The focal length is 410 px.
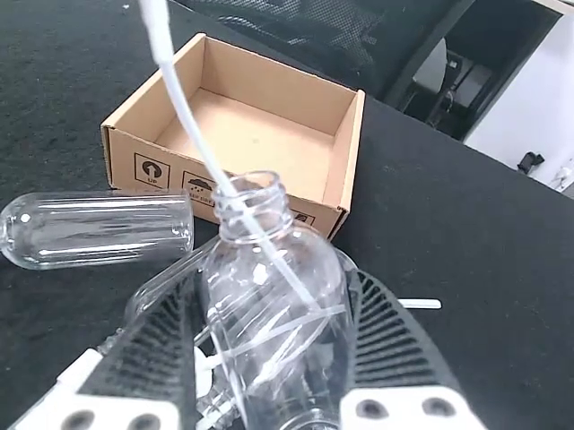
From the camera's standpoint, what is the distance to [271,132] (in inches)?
14.54

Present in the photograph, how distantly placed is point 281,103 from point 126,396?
0.325 m

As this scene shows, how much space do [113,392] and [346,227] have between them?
0.230 m

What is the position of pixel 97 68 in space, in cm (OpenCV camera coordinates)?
(-16.8, -12.9, 37.1)

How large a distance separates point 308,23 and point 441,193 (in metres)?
0.415

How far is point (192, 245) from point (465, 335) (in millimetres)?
181

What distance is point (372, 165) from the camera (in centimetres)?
35.5

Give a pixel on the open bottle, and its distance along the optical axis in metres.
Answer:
[269, 268], 0.116 metres

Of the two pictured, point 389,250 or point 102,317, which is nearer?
point 102,317

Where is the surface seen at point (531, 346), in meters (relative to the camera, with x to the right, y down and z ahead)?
(0.165, 0.090, 0.270)

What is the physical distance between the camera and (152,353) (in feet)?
0.313

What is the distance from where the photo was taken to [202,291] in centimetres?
12.0

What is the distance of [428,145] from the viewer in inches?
15.95

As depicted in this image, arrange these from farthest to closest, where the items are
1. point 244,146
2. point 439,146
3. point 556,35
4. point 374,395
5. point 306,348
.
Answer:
point 556,35 → point 439,146 → point 244,146 → point 306,348 → point 374,395

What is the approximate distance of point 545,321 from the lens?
0.287 metres

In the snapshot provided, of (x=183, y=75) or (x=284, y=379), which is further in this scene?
(x=183, y=75)

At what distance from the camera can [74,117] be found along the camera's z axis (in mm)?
323

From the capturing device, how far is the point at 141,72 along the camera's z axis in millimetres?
385
